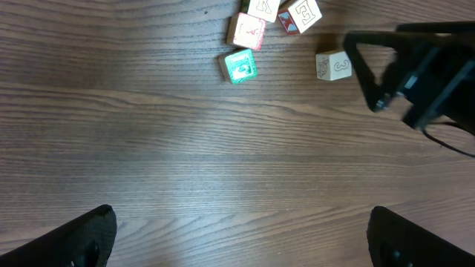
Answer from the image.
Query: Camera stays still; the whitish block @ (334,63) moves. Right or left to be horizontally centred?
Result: left
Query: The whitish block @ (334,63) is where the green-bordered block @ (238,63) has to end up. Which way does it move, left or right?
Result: right
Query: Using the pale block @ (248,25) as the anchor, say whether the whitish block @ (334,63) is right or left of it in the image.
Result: right
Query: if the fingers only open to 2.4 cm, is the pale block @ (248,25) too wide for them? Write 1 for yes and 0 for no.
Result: 1
